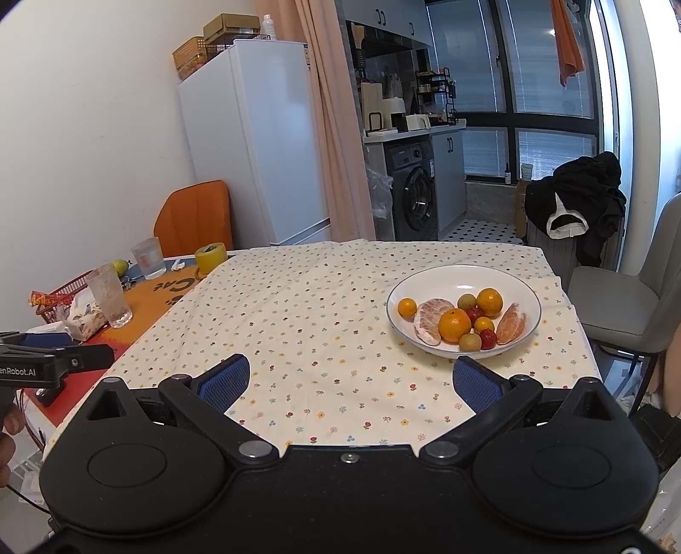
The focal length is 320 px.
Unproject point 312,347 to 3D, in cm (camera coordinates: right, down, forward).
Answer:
(-5.1, 8.8, 42.1)

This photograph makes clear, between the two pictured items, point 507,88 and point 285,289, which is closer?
point 285,289

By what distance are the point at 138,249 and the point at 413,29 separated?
2504 millimetres

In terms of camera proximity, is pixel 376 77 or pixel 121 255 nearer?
pixel 121 255

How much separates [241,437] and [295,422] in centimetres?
27.9

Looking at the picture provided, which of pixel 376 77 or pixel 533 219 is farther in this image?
pixel 376 77

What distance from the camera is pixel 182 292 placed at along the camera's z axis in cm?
64.4

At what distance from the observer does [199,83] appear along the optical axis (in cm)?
107.1

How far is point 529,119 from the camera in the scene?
2110mm

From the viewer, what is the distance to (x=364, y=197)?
1.497 meters

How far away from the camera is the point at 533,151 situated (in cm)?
225.6

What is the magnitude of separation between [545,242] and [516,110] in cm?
176.8

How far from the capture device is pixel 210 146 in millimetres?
1213

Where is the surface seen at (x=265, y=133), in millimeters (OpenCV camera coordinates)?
(-323, -568, 1093)

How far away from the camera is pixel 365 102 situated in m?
1.619

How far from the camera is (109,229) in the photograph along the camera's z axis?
3.636 ft

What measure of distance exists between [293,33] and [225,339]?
141.9 centimetres

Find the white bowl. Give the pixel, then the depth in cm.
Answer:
(430, 281), 47.0 cm

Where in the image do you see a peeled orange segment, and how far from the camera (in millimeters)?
(511, 324), 345 millimeters
